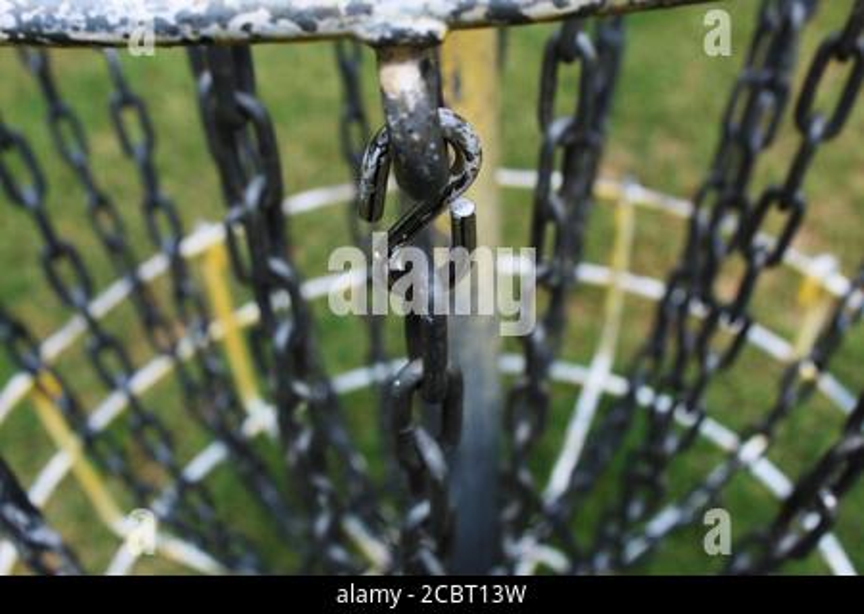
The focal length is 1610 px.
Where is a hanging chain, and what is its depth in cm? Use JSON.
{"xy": [557, 231], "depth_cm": 91.3}
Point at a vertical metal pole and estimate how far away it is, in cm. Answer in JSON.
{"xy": [477, 329], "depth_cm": 106.6}
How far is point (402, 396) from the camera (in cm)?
75.3
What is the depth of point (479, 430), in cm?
115.2
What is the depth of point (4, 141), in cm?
105.5
